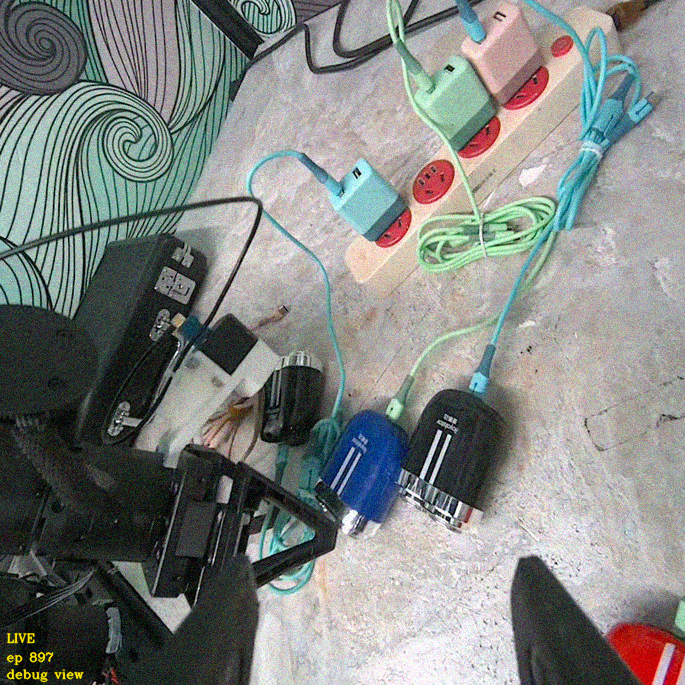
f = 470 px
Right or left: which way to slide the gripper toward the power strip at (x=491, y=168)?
Right
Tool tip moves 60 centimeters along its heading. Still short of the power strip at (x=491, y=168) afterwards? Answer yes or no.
No
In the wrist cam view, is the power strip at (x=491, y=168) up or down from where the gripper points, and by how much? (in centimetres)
2.4 centimeters up
